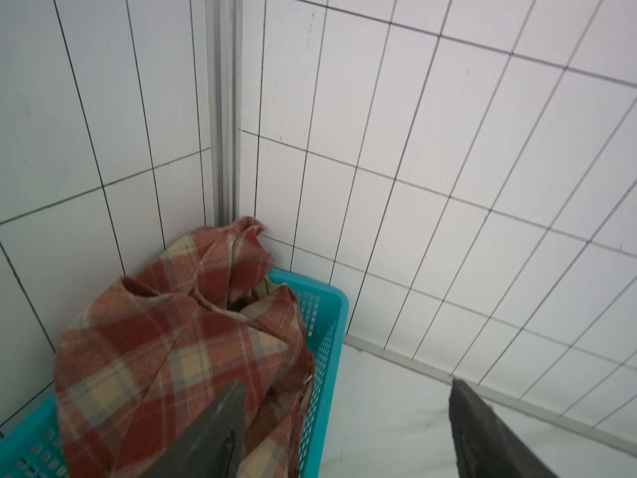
distance from camera to the teal perforated basket at pixel <329, 297>?
about 433 mm
From the camera's viewpoint, is pixel <134, 37> closer in than pixel <301, 397>?
yep
Along the viewing direction, how far away is pixel <507, 221>?
about 347 mm
distance camera pixel <283, 257>
about 489 mm
In this image, which is closer: pixel <575, 103> or pixel <491, 293>?
pixel <575, 103>
Is pixel <522, 398> at less than 700 mm from the camera?
yep
Pixel <507, 221> from the teal perforated basket at pixel <329, 297>, distance?
about 276 mm
